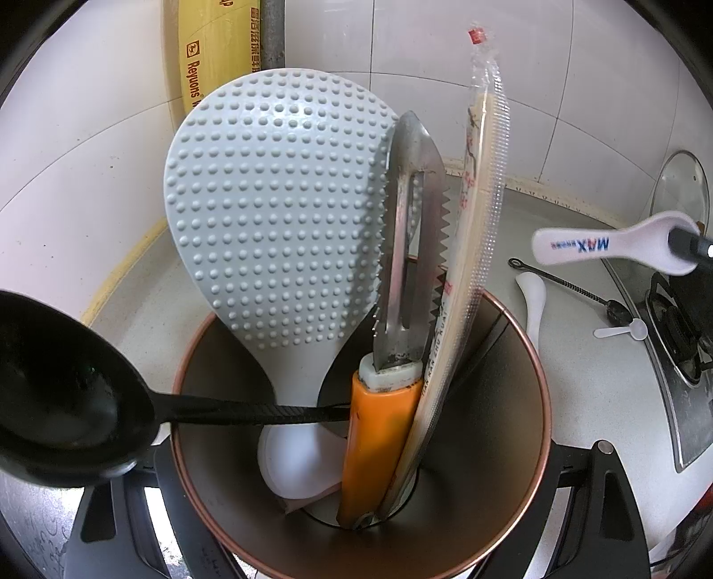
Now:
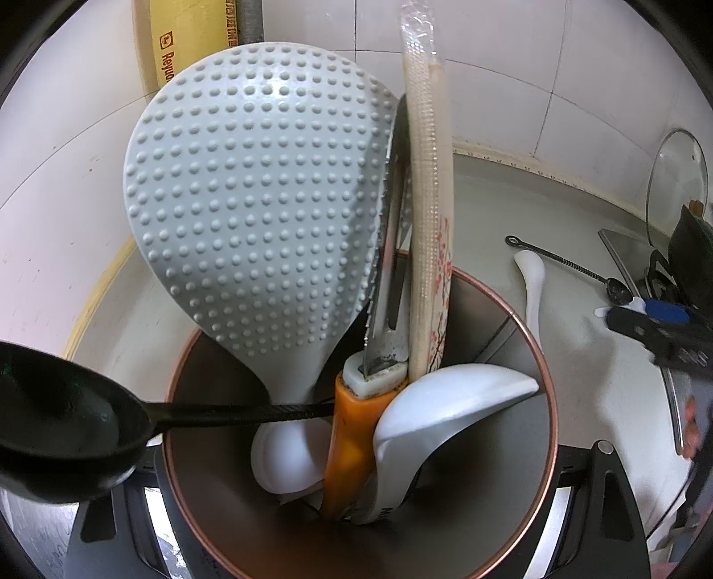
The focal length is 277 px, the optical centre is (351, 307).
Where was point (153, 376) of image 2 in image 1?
[155, 377]
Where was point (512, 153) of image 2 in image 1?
[516, 178]
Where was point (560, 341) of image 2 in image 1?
[561, 359]
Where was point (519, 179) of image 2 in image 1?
[523, 204]
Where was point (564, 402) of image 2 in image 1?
[565, 418]
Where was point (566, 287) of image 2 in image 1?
[567, 308]
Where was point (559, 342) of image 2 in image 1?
[560, 360]
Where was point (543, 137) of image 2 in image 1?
[546, 162]
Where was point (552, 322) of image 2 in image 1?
[553, 341]
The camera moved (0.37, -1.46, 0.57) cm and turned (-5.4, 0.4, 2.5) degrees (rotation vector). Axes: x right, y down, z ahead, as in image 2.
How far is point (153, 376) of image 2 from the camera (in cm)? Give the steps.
Match in image 1: (155, 377)
Lens distortion: too large to triangulate
Depth ≈ 24.1 cm
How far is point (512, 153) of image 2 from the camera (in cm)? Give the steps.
Match in image 1: (516, 178)
Lens distortion: too large to triangulate
Depth ≈ 37.8 cm
